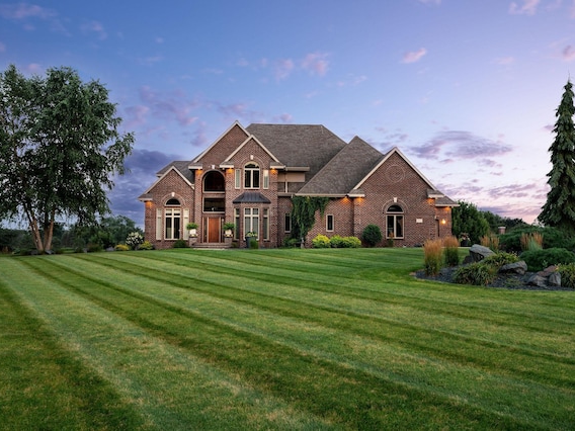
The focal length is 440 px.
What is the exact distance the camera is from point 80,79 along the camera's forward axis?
32953mm

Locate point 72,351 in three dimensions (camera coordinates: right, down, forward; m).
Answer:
(-3.04, 1.92, 6.24)

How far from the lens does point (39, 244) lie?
32.2m

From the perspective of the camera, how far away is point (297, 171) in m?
34.6

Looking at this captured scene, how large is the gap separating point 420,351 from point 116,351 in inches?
167

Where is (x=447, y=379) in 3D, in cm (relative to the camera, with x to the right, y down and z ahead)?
(182, 186, 492)

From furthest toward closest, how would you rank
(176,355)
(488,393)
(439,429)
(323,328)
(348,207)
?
1. (348,207)
2. (323,328)
3. (176,355)
4. (488,393)
5. (439,429)

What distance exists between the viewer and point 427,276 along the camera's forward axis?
13926 mm

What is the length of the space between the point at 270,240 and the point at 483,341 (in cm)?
2559

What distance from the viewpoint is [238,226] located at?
32073 millimetres

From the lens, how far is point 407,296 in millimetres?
10331

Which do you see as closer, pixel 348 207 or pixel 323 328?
pixel 323 328

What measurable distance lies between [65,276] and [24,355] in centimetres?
1066

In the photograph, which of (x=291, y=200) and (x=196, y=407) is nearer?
(x=196, y=407)

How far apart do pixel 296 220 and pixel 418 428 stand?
88.5ft

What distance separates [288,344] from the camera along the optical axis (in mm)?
6337

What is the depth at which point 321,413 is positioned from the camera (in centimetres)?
403

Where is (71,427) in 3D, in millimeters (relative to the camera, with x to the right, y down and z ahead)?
(-1917, 1883, 3921)

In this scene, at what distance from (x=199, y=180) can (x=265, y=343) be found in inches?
1094

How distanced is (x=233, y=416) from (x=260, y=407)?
0.97 ft

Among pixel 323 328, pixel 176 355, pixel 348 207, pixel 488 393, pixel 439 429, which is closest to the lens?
pixel 439 429

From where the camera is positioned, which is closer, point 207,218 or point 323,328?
point 323,328

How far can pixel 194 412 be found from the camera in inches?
163
